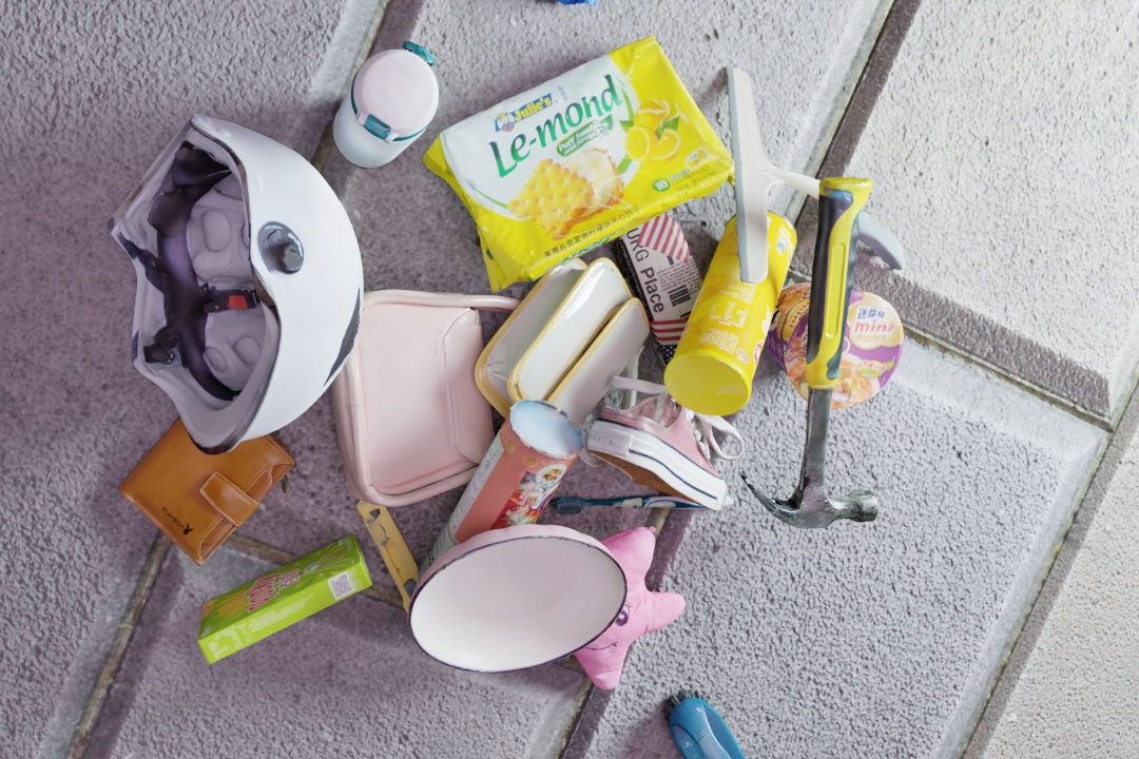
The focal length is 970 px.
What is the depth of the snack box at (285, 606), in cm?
87.6
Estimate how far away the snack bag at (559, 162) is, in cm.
86.0
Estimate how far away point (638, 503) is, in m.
0.954
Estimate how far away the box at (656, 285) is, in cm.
92.9
